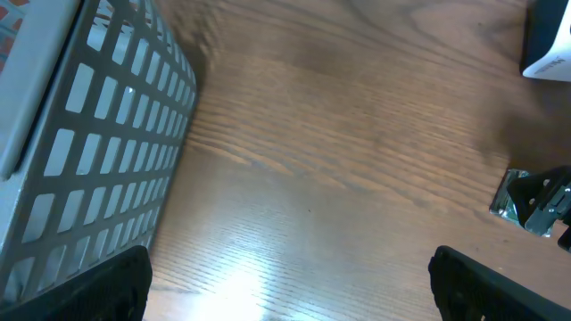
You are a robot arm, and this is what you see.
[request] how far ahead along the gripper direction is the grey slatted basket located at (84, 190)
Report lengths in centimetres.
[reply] About 8.8 centimetres along the axis.
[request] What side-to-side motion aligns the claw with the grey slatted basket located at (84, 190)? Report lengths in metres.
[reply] Should be 0.132 metres left.
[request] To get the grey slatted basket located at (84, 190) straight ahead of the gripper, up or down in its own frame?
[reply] Move down.
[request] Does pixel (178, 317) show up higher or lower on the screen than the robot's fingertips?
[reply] Pixel (178, 317) is lower in the frame.
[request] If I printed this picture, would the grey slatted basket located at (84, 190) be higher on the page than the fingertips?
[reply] Yes.
